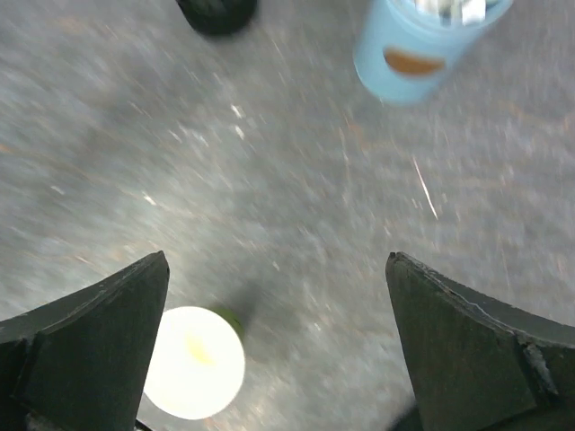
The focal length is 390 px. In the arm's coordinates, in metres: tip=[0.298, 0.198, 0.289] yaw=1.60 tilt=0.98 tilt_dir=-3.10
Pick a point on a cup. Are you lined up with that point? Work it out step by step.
Cup: at (412, 47)
Where the gripper would land if lowered straight down: (282, 256)
Error right in the picture: about 0.113 m
Error up in the picture: about 0.182 m
Picture right, in the arm's axes = (cos(yaw), sin(yaw)) = (cos(1.60), sin(1.60)) = (-0.029, 1.000)
Picture up, in the arm's axes = (-sin(yaw), cos(yaw)) = (-1.000, -0.029)
Move = error right * picture right + error up * picture up = 0.113 * (-0.029, 1.000) + 0.182 * (-1.000, -0.029) = (-0.185, 0.108) m
New position = tip + move = (0.298, 0.198) + (-0.185, 0.108) = (0.113, 0.306) m
Length of the move = sqrt((-0.185)^2 + 0.108^2) = 0.214 m
Lined up (within 0.02 m)? 0.214 >= 0.02, so no
